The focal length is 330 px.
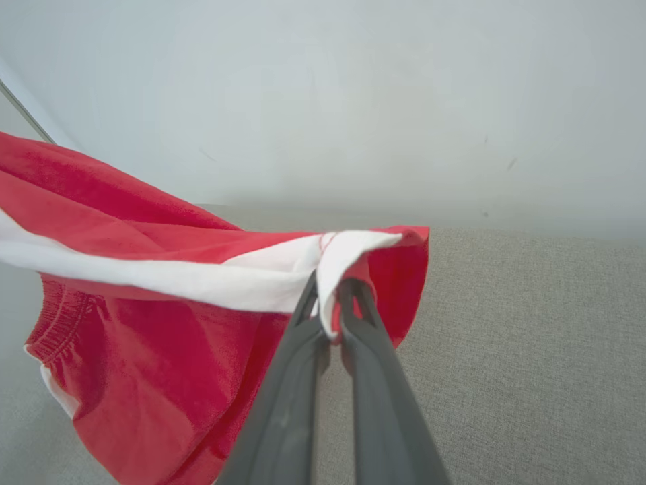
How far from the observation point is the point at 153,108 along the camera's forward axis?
65.1cm

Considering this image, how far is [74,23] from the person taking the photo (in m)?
0.577

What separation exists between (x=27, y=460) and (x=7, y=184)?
0.303 metres

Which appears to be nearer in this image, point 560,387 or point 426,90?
point 560,387

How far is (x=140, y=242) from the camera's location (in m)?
0.163

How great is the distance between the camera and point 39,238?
0.159m

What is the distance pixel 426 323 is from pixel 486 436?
9.2 centimetres

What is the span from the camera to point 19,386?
0.397m

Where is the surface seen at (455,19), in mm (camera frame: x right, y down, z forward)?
(133, -224, 319)

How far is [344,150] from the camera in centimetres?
51.0

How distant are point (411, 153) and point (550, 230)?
0.731 feet

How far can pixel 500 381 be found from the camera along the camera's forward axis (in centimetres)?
22.5

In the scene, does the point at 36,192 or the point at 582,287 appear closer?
the point at 36,192

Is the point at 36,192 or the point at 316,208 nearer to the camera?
the point at 36,192

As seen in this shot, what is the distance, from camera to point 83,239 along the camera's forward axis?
0.162m

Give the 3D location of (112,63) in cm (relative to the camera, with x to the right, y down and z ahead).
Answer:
(-38.2, -32.4, 61.2)

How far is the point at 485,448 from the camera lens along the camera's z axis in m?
0.200

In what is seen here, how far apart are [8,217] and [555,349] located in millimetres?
338

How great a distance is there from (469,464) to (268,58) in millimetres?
494

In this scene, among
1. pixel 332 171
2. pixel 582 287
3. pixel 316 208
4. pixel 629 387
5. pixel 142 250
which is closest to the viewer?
pixel 142 250

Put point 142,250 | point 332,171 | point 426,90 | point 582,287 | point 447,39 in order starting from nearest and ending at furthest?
1. point 142,250
2. point 582,287
3. point 447,39
4. point 426,90
5. point 332,171

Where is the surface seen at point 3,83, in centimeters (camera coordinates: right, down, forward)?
(-70.4, -35.0, 73.9)

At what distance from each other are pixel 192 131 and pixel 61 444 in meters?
0.523
